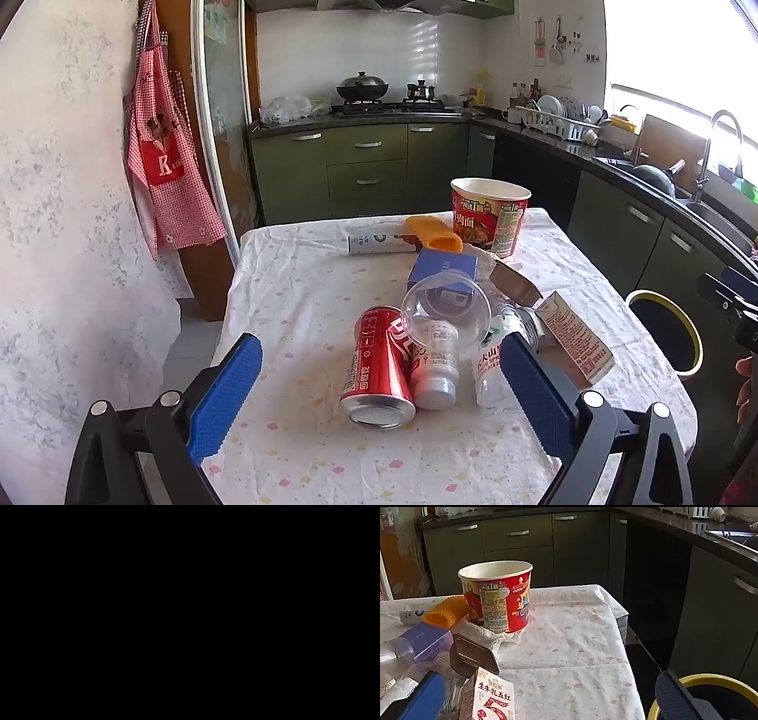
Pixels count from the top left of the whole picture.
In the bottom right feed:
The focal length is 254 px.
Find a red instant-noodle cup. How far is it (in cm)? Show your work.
Location: (497, 597)
Opposite edges: (463, 596), (528, 597)
Size in the image = √((528 - 463)² + (597 - 596)²) = 65 px
Actual size ≈ 10.9 cm
Distance from the camera = focal length · actual size / size in the image = 254 · 10.9 / 65 = 42.6 cm
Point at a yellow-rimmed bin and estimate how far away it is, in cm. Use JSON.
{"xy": [743, 706], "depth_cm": 31.7}
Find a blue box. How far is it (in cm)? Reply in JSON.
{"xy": [427, 640], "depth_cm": 34.6}
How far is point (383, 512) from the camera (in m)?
1.012
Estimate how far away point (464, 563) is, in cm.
162.5
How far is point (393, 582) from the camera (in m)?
1.116
